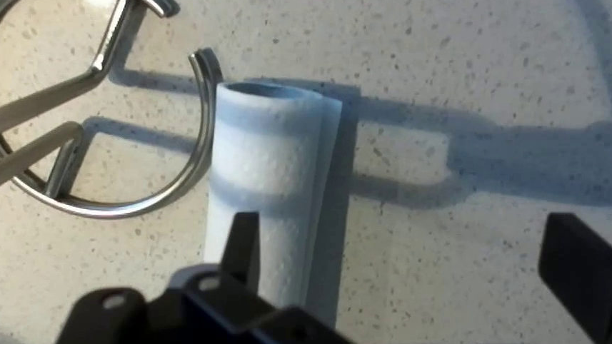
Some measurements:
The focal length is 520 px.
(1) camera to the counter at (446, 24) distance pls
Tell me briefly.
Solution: The counter at (446, 24) sits about 26.5 cm away.
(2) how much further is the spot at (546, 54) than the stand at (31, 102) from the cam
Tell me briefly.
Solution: 6.0 cm behind.
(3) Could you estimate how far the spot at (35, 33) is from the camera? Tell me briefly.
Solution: It's 27.4 cm away.
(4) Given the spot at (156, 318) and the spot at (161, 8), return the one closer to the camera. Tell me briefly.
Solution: The spot at (156, 318) is closer.
